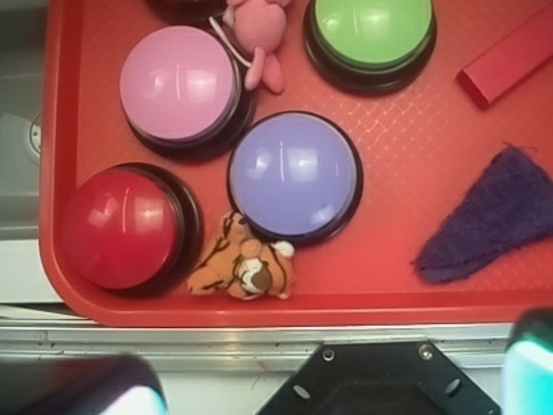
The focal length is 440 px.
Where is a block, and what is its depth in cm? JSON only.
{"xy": [519, 54], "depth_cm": 28.2}
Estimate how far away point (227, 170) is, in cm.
28.8
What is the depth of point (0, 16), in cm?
30.9
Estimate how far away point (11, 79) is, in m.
0.308
